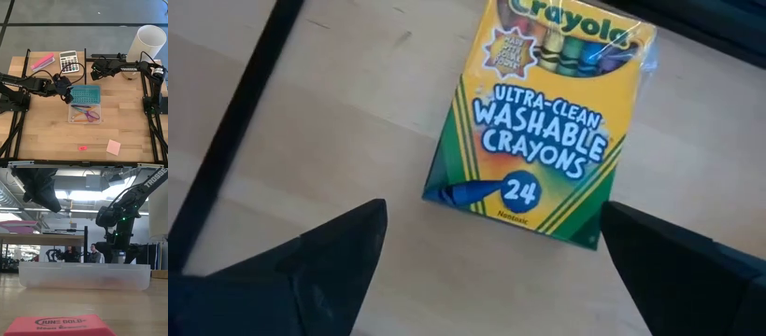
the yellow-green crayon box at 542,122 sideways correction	right: 2.0 cm
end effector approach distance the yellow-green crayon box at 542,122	2.2 cm
